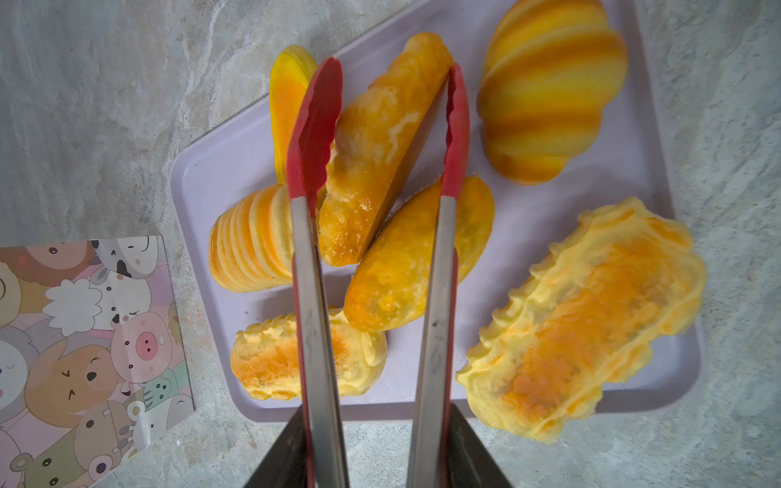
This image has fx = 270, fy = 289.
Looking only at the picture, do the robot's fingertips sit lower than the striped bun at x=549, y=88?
yes

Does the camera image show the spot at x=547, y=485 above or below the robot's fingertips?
below

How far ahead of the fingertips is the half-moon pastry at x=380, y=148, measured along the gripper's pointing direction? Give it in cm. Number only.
8.6

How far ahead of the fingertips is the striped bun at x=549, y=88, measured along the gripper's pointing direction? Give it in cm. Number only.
9.0

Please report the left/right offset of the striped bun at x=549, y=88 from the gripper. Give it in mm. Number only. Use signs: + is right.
85

